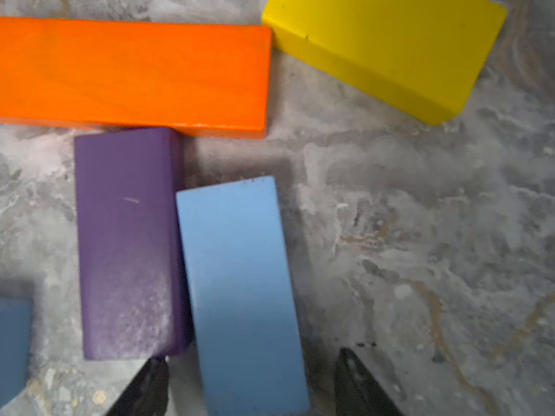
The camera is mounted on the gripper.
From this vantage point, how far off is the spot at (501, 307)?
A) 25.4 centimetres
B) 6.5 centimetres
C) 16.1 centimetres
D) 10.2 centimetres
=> D) 10.2 centimetres
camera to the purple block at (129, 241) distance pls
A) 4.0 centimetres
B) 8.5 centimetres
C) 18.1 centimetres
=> B) 8.5 centimetres
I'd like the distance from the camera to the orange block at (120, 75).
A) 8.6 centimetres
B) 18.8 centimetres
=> A) 8.6 centimetres
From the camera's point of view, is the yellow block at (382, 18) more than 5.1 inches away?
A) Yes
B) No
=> B) No
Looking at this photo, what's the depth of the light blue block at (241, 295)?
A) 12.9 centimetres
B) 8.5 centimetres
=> B) 8.5 centimetres
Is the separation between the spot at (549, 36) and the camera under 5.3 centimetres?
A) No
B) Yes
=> A) No
